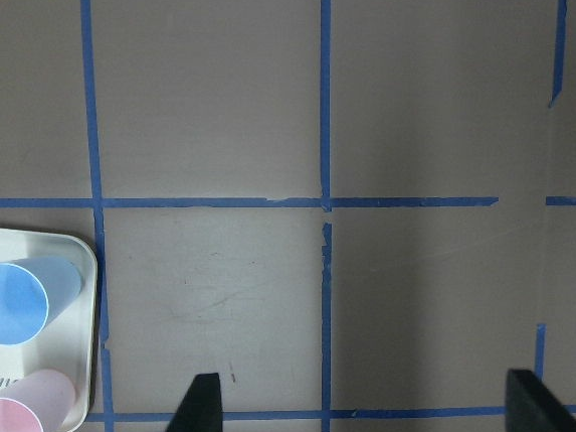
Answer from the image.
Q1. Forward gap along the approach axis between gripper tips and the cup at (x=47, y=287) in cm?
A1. 26.0 centimeters

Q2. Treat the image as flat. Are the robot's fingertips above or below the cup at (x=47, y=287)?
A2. below

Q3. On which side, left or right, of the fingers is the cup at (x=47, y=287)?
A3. left

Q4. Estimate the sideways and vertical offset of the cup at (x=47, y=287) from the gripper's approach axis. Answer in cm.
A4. 26.5 centimeters to the left and 3.8 centimeters down

